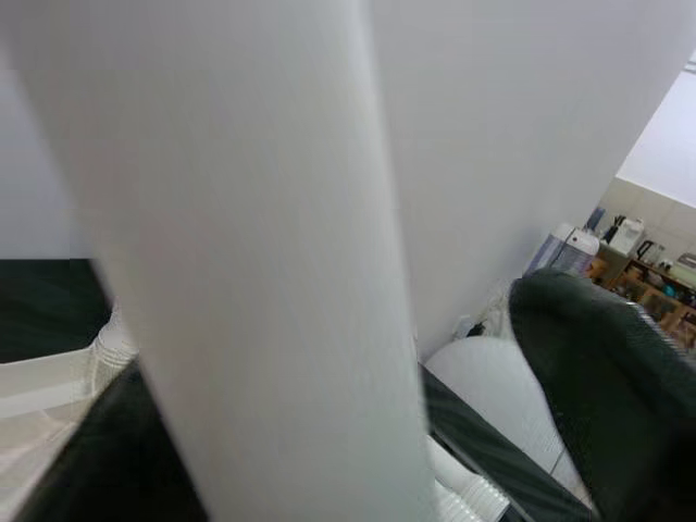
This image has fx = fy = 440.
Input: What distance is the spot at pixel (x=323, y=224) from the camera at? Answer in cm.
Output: 6.7
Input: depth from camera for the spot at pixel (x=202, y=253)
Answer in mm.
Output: 74
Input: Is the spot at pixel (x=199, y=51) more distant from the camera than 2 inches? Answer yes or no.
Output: Yes
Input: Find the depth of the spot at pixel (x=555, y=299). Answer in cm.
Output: 8.3
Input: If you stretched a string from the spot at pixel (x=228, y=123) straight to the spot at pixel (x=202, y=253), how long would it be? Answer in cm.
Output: 2.2
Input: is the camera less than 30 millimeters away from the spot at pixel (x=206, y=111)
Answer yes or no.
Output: No
